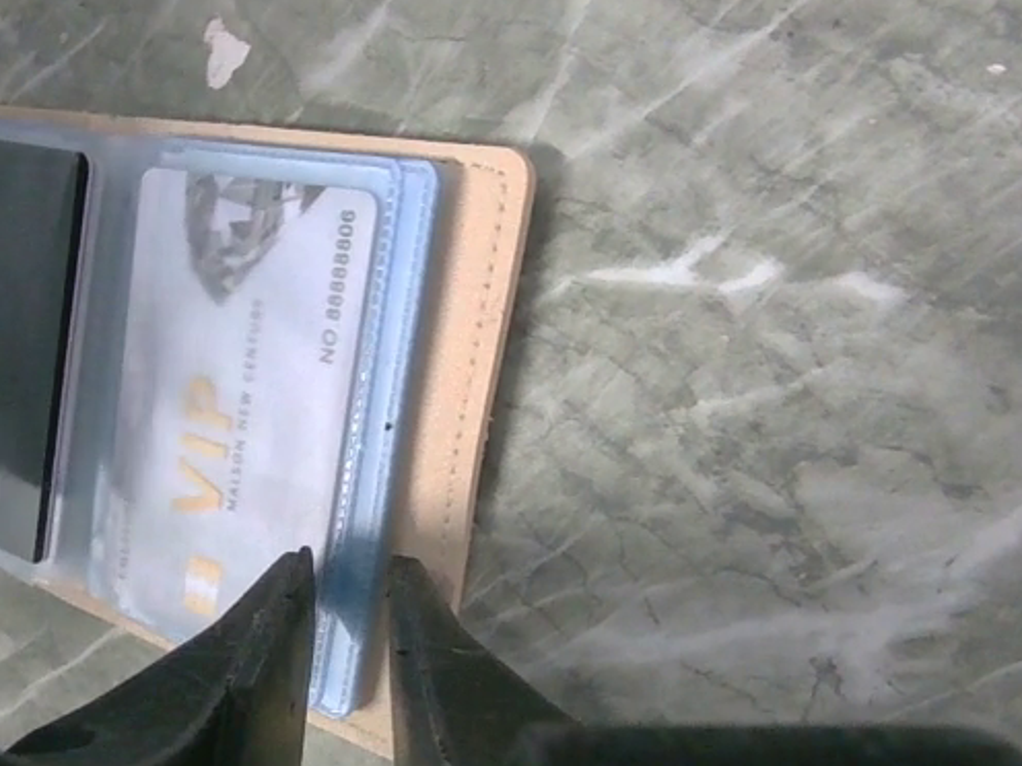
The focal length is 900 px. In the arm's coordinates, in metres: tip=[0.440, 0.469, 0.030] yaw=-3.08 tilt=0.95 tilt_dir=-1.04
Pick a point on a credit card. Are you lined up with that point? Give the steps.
Credit card: at (254, 248)
Where the gripper would land if lowered straight down: (354, 571)
Error right in the image ≈ -0.018 m
Error up in the image ≈ 0.055 m
Image right, in the arm's axes = (cos(yaw), sin(yaw)) = (cos(-3.08), sin(-3.08)) = (-0.998, -0.062)
Image up, in the arm's axes = (-sin(yaw), cos(yaw)) = (0.062, -0.998)
Move = error right × image right + error up × image up = -0.018 × (-0.998, -0.062) + 0.055 × (0.062, -0.998) = (0.021, -0.054) m
Target = tip + move = (0.440, 0.469) + (0.021, -0.054) = (0.461, 0.415) m
Distance to move = √(0.021² + (-0.054)²) = 0.058 m
Lined up (within 0.02 m)? 0.058 ≥ 0.02, so no
